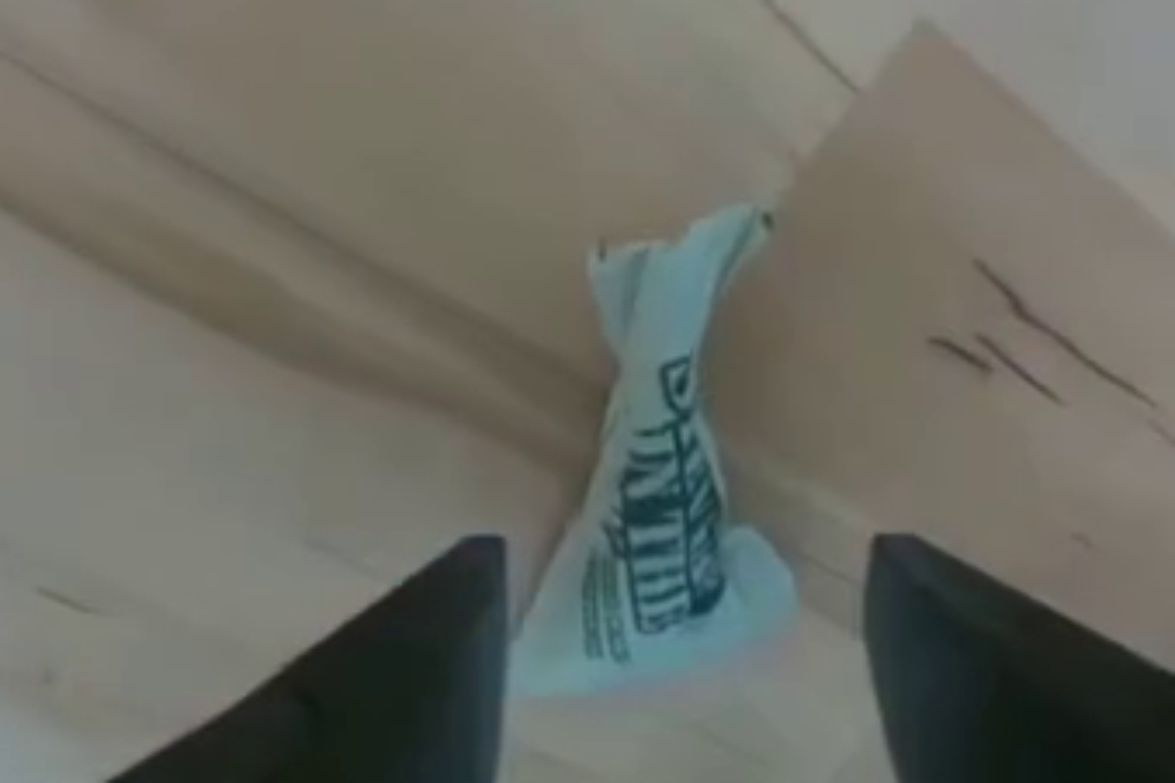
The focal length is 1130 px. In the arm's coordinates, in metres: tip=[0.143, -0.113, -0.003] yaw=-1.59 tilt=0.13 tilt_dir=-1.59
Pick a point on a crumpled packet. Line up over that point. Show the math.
Crumpled packet: pixel (649, 497)
Where the gripper would land: (670, 522)
Offset right in the image ≈ -0.002 m
Offset up in the image ≈ 0.003 m
Image right, in the arm's axes = (cos(yaw), sin(yaw)) = (cos(-1.59), sin(-1.59)) = (-0.019, -1.000)
Image up, in the arm's axes = (-sin(yaw), cos(yaw)) = (1.000, -0.019)
Move = offset right × image right + offset up × image up = -0.002 × (-0.019, -1.000) + 0.003 × (1.000, -0.019) = (0.003, 0.002) m
Goal = tip + move = (0.143, -0.113) + (0.003, 0.002) = (0.146, -0.111) m
Length of the move = √(0.003² + 0.002²) = 0.004 m
Already lined up (within 0.02 m)? 0.004 < 0.02, so yes
